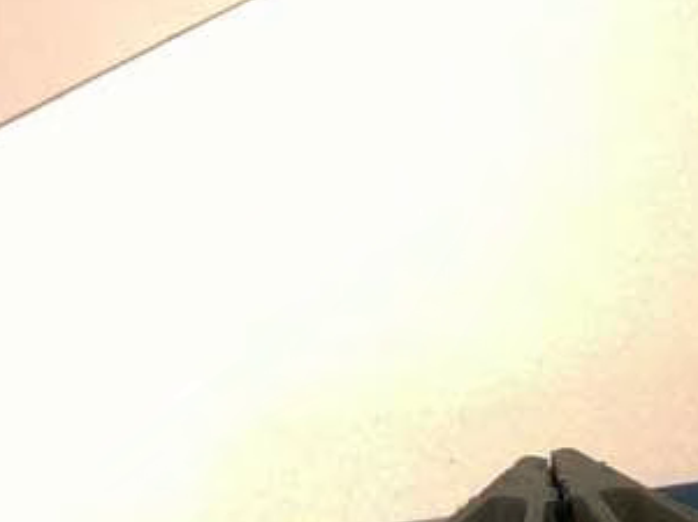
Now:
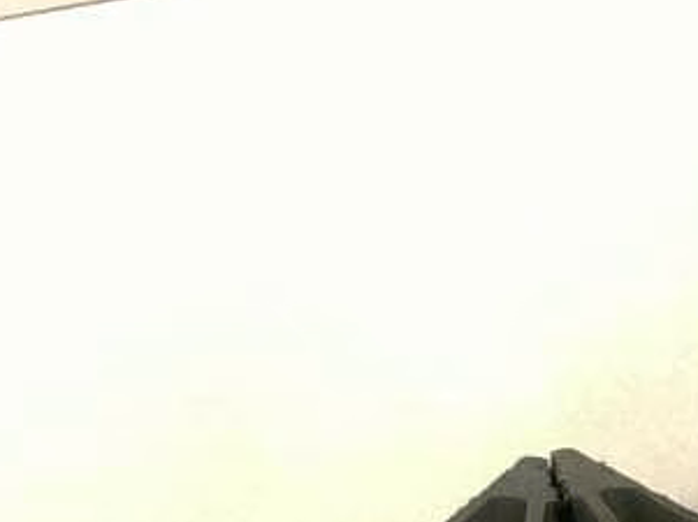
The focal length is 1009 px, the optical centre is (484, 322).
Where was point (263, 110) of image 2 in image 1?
out of view
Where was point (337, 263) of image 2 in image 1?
out of view
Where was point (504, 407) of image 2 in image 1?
out of view
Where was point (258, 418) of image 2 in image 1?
out of view
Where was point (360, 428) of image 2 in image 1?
out of view
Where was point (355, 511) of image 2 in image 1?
out of view
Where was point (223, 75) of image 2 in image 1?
out of view
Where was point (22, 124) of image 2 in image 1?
out of view
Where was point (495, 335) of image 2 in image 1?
out of view
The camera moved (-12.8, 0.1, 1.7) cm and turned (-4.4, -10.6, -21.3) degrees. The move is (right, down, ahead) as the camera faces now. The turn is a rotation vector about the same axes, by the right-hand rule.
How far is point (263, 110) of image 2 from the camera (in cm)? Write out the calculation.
Same point in image 1: out of view, so can't triangulate
Depth ~ 46.1 cm
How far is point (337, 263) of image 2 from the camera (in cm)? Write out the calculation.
Same point in image 1: out of view, so can't triangulate
Depth ~ 42.5 cm
